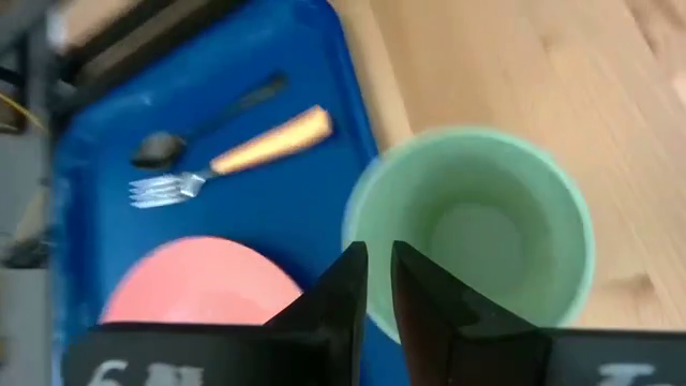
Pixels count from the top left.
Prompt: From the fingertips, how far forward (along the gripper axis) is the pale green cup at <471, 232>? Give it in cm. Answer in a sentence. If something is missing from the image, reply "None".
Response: Along the tool axis, the pale green cup at <471, 232> sits beyond the tool tip by 9.9 centimetres.

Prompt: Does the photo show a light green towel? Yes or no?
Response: no

